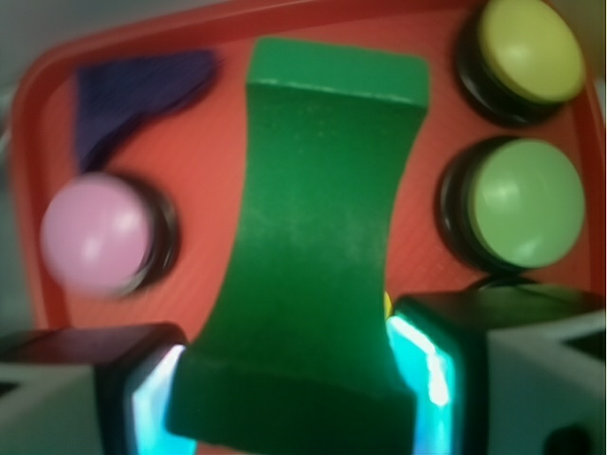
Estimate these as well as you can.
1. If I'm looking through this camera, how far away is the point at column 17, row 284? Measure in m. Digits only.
0.224
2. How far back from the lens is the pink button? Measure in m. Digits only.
0.183
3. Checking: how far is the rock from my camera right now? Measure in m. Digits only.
No rock in this image.
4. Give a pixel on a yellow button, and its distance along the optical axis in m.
column 528, row 50, 0.162m
